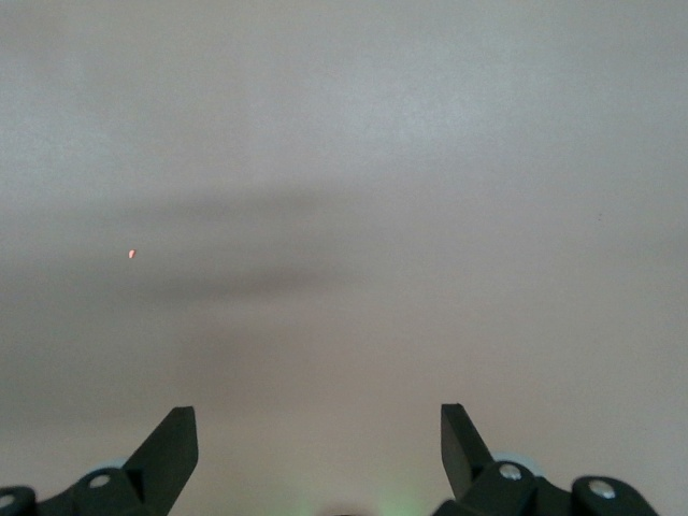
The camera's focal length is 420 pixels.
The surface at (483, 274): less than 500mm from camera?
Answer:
No
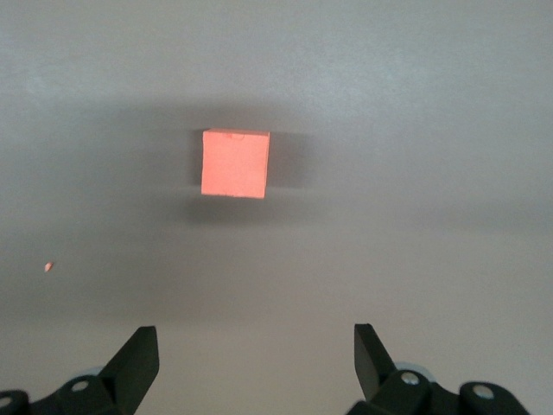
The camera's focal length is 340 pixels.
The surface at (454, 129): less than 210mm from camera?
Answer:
No
